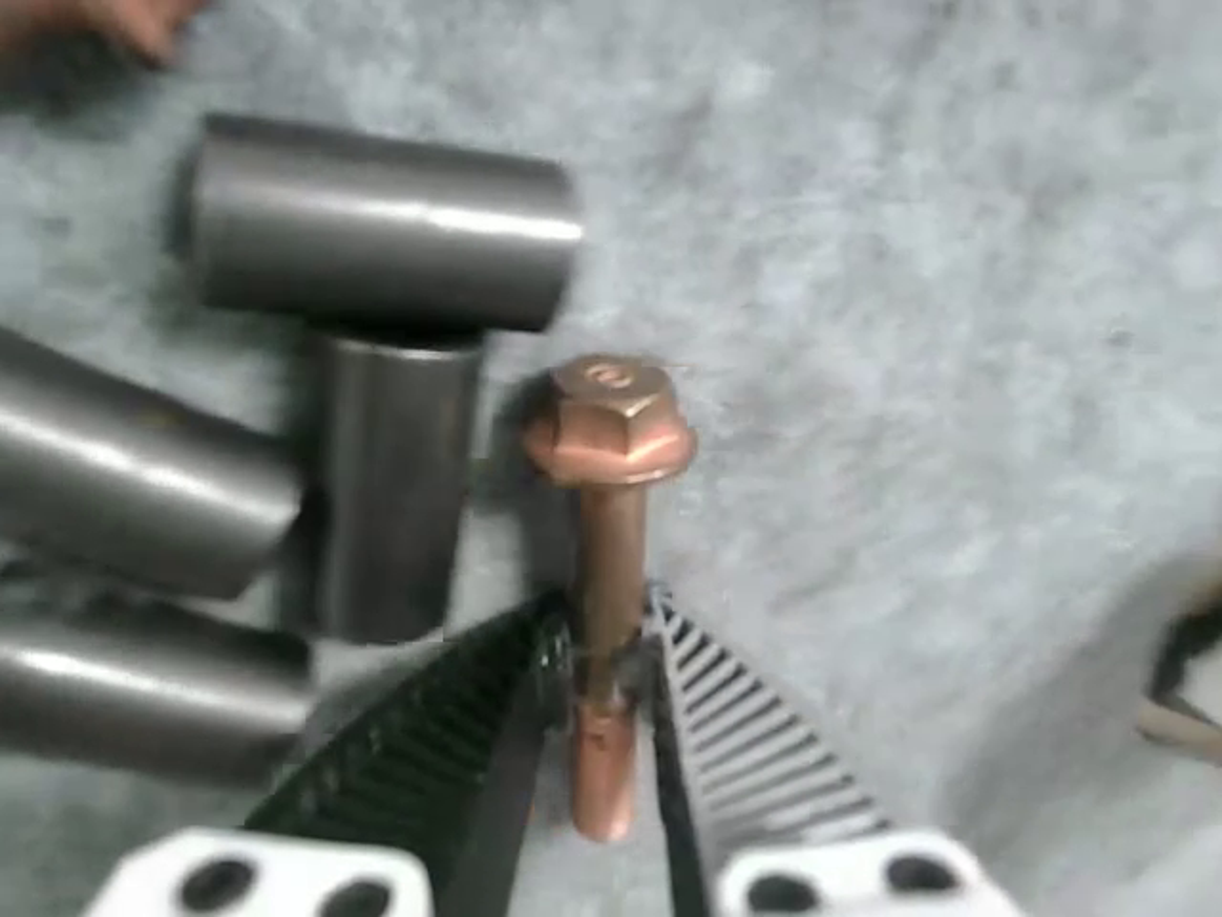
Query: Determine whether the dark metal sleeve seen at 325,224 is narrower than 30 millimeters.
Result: yes
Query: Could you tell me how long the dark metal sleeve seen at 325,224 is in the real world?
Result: I'd guess 35 millimeters.
